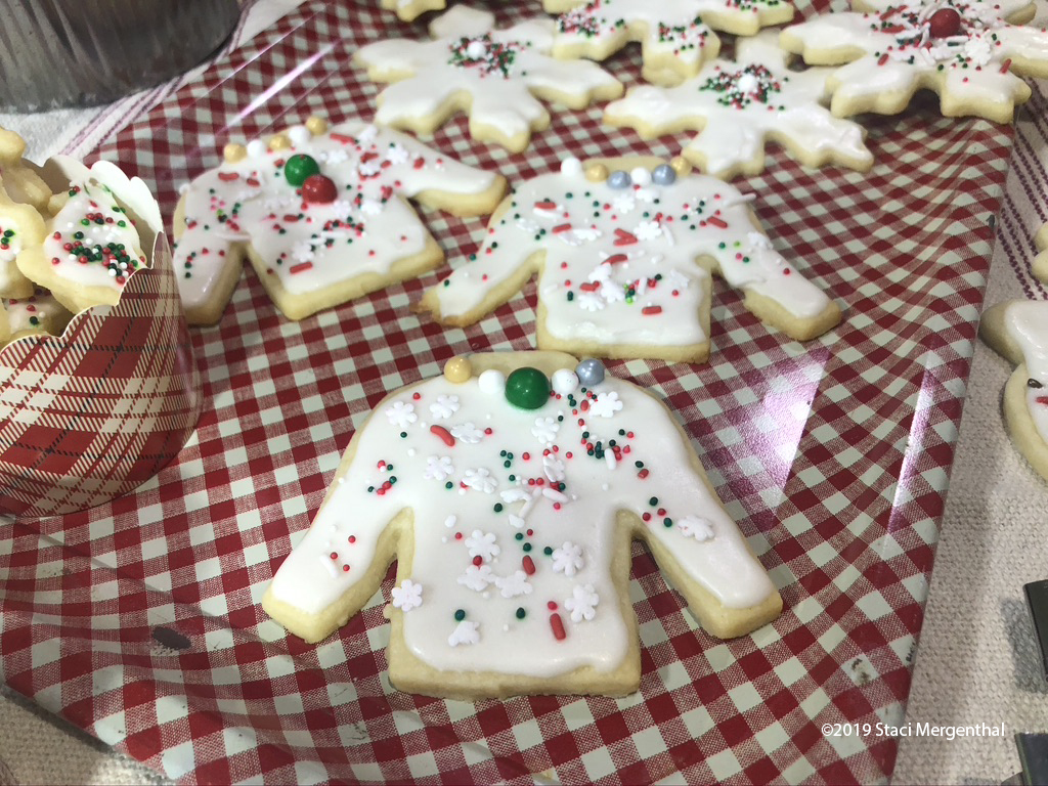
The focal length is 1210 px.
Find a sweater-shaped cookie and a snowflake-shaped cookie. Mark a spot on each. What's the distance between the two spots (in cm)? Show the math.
Sweater-shaped cookie: pixel (519, 532), depth ≈ 26.6 cm
Snowflake-shaped cookie: pixel (746, 115), depth ≈ 37.3 cm
Offset in the image plane ≈ 13.6 cm
Depth offset = 37.3 - 26.6 = 10.7 cm
Straight-line distance = √(offset in the image plane² + depth offset²) = √(13.6² + 10.7²) = 17.3 cm
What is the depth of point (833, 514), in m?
0.28
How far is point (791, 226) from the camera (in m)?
0.35
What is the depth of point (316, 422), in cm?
30.6
